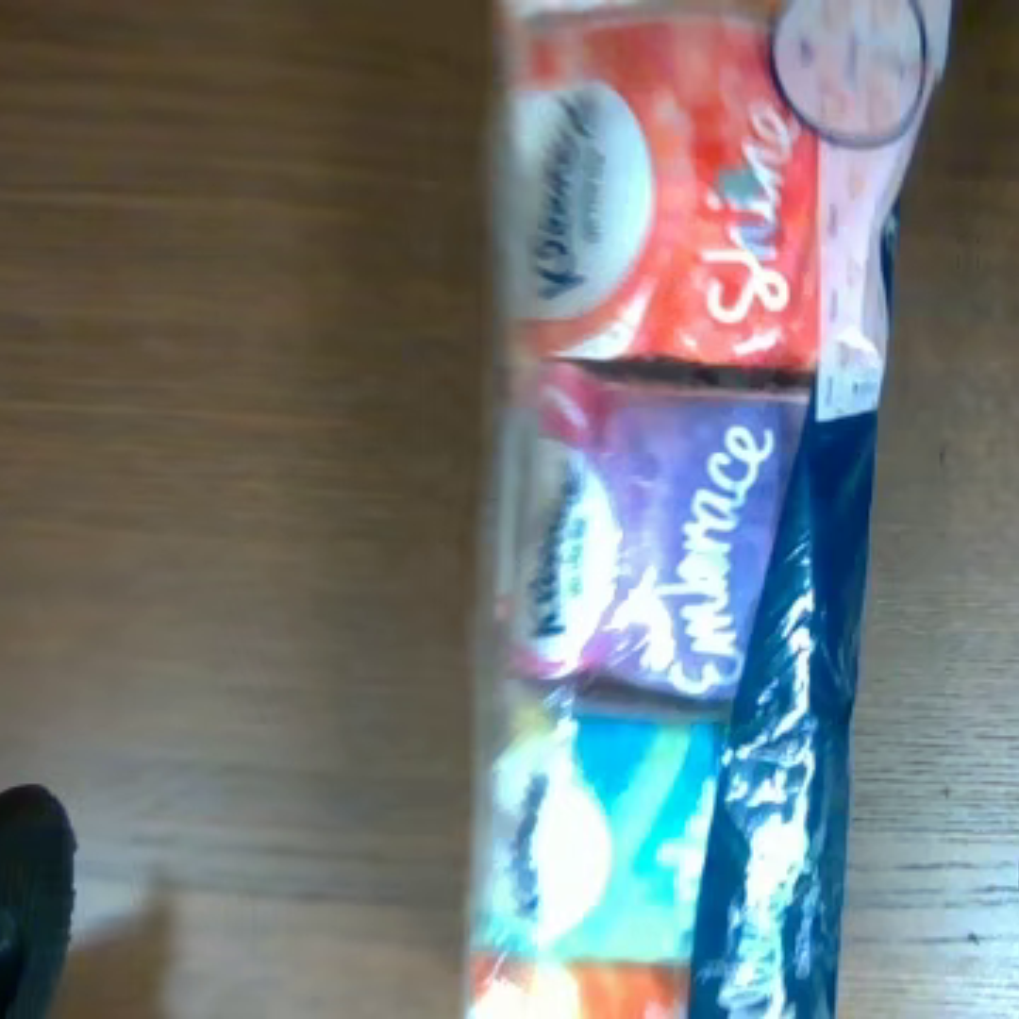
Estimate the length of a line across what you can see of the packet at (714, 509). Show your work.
Real span ≈ 6.4 cm
Opposite edges: (492, 502), (868, 514)
Span in pixels = √((868 - 492)² + (514 - 502)²) = 376 px
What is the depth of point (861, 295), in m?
0.146
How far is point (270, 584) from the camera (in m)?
0.213
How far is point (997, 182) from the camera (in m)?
0.200
